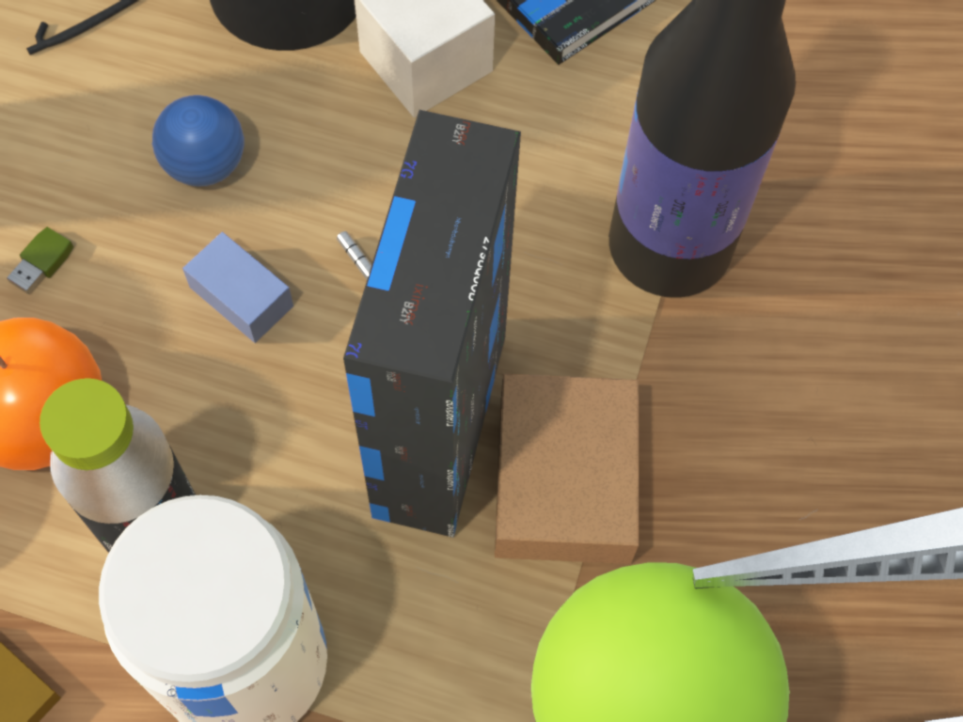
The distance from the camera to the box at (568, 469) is 24.2in.
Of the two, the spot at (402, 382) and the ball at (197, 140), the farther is the ball at (197, 140).
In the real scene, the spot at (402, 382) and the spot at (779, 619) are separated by 9.2in, point to point.
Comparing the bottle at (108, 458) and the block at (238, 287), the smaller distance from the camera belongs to the bottle.
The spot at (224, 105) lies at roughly 26.8in from the camera.
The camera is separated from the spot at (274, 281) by 25.9in.
